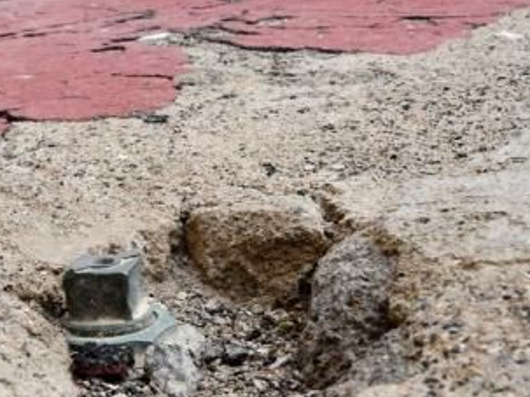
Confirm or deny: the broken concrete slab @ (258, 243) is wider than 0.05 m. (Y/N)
Y
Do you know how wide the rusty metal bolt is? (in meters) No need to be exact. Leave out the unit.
0.05
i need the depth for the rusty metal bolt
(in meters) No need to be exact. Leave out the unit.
0.72
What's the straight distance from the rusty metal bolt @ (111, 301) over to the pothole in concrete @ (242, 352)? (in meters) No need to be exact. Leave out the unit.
0.06
